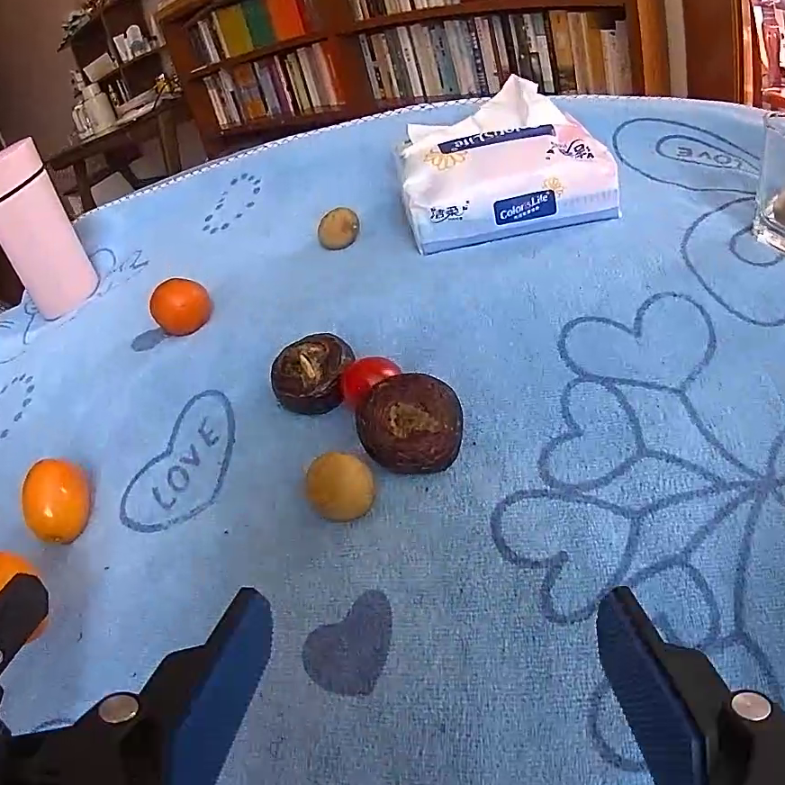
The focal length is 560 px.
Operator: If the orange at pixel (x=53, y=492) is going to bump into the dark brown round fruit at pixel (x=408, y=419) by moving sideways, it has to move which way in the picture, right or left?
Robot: right
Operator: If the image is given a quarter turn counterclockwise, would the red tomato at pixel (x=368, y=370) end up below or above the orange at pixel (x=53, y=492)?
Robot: above
